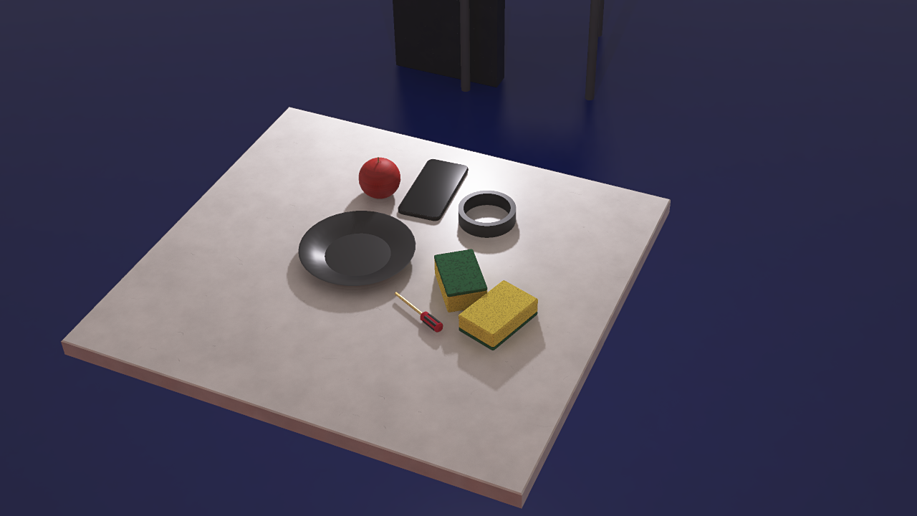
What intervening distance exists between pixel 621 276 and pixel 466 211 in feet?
0.94

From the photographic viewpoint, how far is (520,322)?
1.79m

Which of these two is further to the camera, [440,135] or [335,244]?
[440,135]

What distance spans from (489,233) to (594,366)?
1007mm

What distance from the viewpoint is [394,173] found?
2.00 m

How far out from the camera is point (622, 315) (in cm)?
300.8

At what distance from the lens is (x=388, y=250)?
1.93 meters

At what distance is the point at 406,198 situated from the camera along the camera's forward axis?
202.4 cm

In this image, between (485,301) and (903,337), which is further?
(903,337)

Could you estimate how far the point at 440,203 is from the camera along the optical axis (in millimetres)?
2011

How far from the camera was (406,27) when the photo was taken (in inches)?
149.44

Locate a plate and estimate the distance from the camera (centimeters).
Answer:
(357, 248), 193.5 centimeters

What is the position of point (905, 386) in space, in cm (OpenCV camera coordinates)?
(101.9, 29.3, 281.3)

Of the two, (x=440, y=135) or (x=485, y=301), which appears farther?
(x=440, y=135)

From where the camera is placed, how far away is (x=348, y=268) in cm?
189.8

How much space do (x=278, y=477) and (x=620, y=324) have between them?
906 mm

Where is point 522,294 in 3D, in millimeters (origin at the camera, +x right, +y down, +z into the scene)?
(94, 54, 1805)

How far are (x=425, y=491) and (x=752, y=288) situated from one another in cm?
102.1
